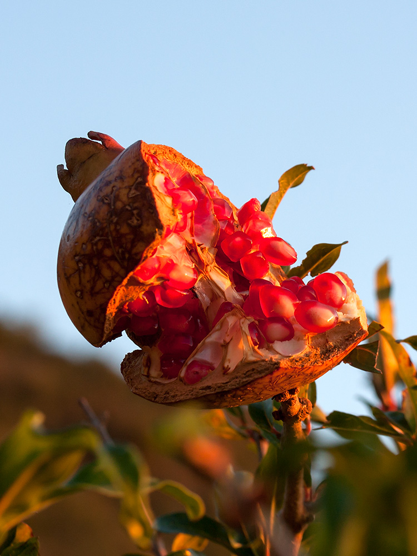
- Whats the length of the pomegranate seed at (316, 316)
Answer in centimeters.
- About 1.1 centimeters, I think.
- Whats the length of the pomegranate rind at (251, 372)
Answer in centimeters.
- About 5.8 centimeters, I think.
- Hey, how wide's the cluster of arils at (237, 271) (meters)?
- Around 0.055 meters, I'd say.
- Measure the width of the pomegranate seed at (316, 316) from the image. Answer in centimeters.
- I'd estimate 0.8 centimeters.
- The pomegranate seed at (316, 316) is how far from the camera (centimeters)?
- Looks like 21.7 centimeters.
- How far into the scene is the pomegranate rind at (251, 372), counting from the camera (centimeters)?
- I'd estimate 20.5 centimeters.
